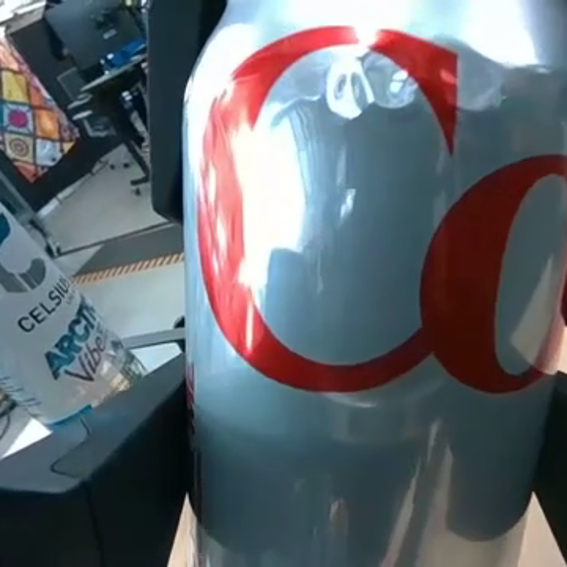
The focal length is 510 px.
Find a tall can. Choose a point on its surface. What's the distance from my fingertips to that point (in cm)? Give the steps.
Where the fingertips would meet: pixel (357, 377), depth ≈ 11.0 cm
Tall can: pixel (391, 118), depth ≈ 5.8 cm
Ahead = object depth − fingertip depth = 5.8 − 11.0 = -5.2 cm
Right of the fingertips ≈ -0.1 cm
Down from the fingertips ≈ -3.8 cm
Distance = √(ahead² + right² + down²) = √((-5.2)² + (-0.1)² + (-3.8)²) = 6.4 cm
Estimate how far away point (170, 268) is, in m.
2.928
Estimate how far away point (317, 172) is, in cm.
6.1
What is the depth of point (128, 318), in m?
2.677
